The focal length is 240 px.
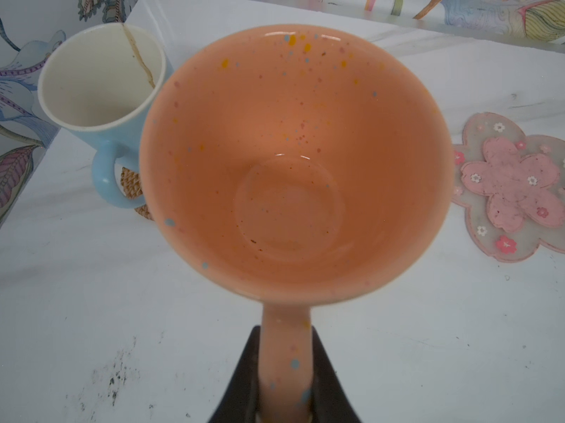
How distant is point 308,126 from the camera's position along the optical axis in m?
0.14

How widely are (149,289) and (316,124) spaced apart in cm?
20.3

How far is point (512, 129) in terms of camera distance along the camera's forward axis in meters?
0.26

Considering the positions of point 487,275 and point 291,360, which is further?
point 487,275

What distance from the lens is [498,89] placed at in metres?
0.28

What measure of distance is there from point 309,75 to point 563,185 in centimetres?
30.1

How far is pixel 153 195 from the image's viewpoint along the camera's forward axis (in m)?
0.08

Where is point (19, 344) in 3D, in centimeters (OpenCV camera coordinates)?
(-23.1, 10.9, 21.2)

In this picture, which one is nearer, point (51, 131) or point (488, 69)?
point (488, 69)

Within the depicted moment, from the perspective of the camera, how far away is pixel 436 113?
8.9cm

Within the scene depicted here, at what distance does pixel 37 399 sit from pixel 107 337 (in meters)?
0.07

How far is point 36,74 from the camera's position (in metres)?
0.29

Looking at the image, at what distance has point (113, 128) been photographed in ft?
0.47

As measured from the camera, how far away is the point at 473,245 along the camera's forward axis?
226 mm

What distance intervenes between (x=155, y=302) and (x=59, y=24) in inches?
14.31

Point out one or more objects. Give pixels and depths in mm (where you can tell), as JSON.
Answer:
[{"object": "wide peach cup", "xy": [293, 157], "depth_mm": 155}, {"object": "blue cup", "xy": [102, 87], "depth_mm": 189}, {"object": "woven coaster", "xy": [130, 184]}]

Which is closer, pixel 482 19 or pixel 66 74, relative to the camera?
pixel 66 74

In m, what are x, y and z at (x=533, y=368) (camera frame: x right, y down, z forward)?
(0.207, 0.121, 0.198)
